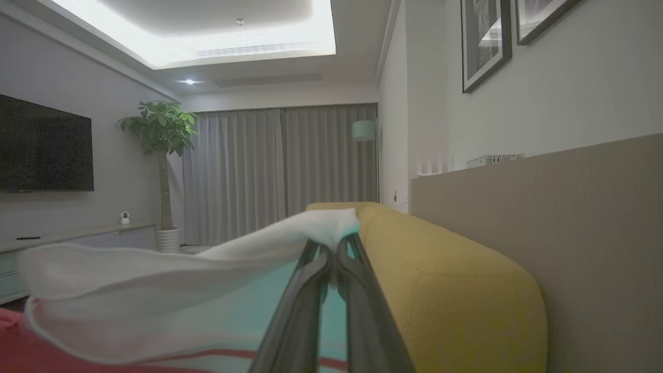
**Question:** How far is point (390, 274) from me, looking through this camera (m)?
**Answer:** 0.67

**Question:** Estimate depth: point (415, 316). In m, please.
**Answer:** 0.51

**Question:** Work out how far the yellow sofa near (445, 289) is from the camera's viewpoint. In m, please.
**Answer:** 0.50

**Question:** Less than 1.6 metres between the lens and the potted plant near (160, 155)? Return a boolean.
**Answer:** False

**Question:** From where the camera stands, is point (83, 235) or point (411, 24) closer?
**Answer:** point (411, 24)

